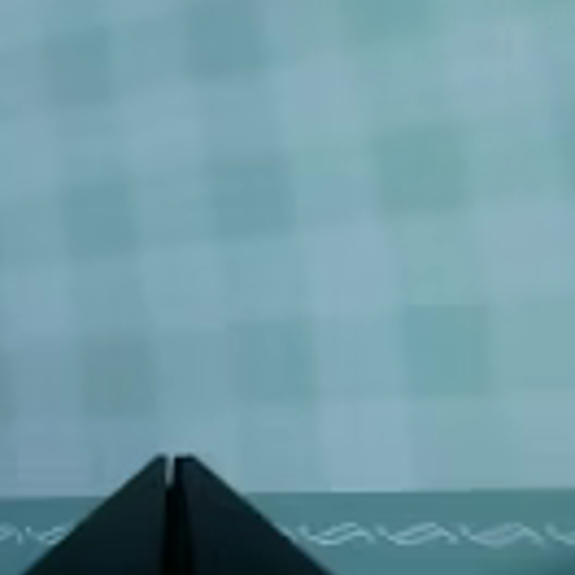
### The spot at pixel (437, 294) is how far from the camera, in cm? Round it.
46 cm

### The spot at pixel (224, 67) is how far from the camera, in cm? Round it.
49 cm

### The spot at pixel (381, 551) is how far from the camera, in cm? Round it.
46 cm

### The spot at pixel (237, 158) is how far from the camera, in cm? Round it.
48 cm

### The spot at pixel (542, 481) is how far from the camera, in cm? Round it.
45 cm

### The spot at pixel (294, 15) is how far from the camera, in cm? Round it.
48 cm

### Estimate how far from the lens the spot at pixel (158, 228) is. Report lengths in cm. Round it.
49 cm

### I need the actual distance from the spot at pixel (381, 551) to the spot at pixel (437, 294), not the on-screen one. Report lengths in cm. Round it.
12 cm

